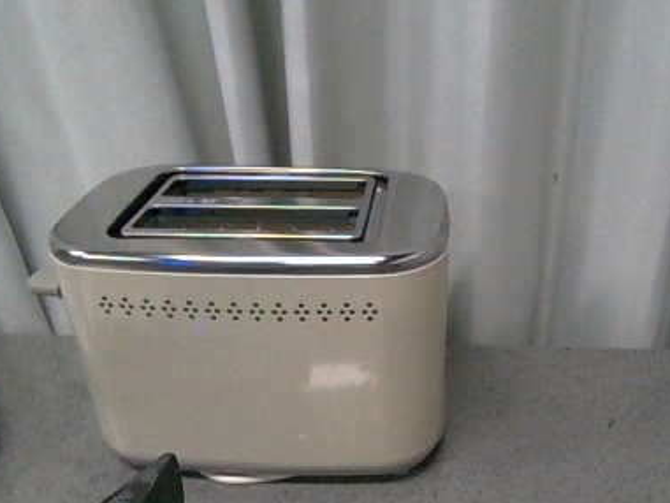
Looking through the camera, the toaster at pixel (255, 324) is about 425 millimetres away.
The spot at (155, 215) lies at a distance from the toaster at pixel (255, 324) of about 108 millimetres.
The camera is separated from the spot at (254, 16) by 581 millimetres.
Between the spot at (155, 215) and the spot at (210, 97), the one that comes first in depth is the spot at (155, 215).
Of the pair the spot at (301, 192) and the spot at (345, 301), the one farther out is the spot at (301, 192).
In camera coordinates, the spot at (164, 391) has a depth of 460 millimetres.
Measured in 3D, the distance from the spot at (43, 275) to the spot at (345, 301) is 222 millimetres.
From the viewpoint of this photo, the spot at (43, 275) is 497 millimetres away.
